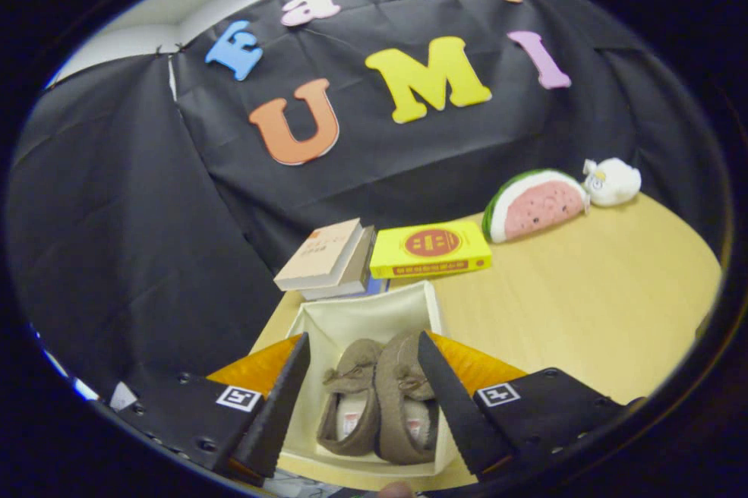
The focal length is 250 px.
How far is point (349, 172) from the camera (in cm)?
82.1
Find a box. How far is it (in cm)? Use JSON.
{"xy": [340, 320], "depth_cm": 32.4}
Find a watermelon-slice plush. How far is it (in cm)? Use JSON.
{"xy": [542, 196], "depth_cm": 46.8}
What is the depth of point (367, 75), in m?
0.66
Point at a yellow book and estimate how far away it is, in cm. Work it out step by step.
Position in the image: (441, 248)
Edges: (371, 256), (488, 243)
Size in the image = √((488 - 371)² + (256 - 243)²) = 118 px
Actual size ≈ 26.9 cm
Depth = focal length · actual size / size in the image = 250 · 26.9 / 118 = 57.0 cm
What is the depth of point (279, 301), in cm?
104.0
